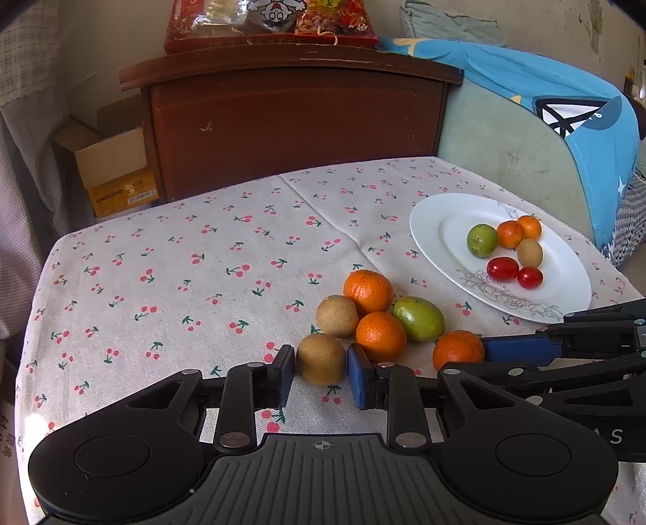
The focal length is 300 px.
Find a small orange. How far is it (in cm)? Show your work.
Pixel: (380, 332)
Endpoints: (367, 314), (396, 358)
Apparent span = √((396 - 367)² + (358 - 314)²) = 53 px
Real span ≈ 2.9 cm
Distance = focal length · real span / apparent span = 300 · 2.9 / 53 = 16.4 cm
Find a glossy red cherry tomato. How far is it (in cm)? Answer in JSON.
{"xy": [501, 268], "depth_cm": 21.5}
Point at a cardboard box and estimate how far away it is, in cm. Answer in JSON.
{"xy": [115, 174], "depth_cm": 37.3}
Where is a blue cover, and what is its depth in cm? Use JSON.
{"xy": [528, 79], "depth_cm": 27.2}
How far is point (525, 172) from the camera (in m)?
0.341
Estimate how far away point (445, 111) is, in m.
0.435
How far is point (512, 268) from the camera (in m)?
0.215
